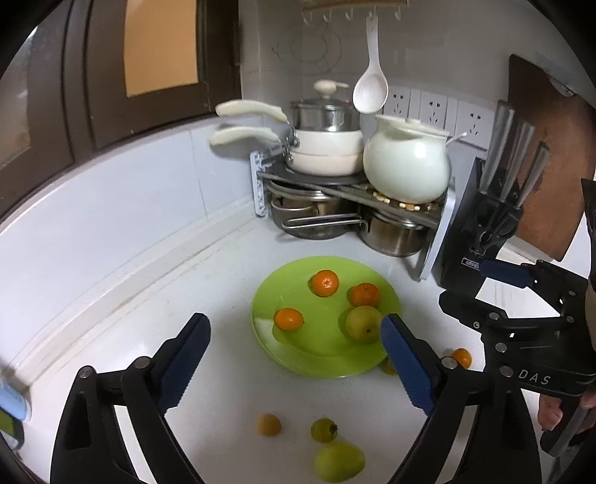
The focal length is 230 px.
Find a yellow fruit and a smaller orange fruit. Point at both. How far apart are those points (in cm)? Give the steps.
Yellow fruit: pixel (268, 424), depth ~ 19.2 cm
Smaller orange fruit: pixel (326, 281), depth ~ 34.0 cm
Gap in the image plane ~ 15.7 cm
Depth gap = 34.0 - 19.2 = 14.8 cm
Total distance = sqrt(gap in the image plane**2 + depth gap**2) = sqrt(15.7**2 + 14.8**2) = 21.6 cm
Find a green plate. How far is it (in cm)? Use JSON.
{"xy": [319, 350], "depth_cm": 28.1}
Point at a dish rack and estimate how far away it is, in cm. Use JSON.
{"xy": [435, 216], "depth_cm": 31.5}
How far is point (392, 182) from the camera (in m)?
0.315
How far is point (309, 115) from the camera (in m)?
0.370
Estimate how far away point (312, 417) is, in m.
0.215
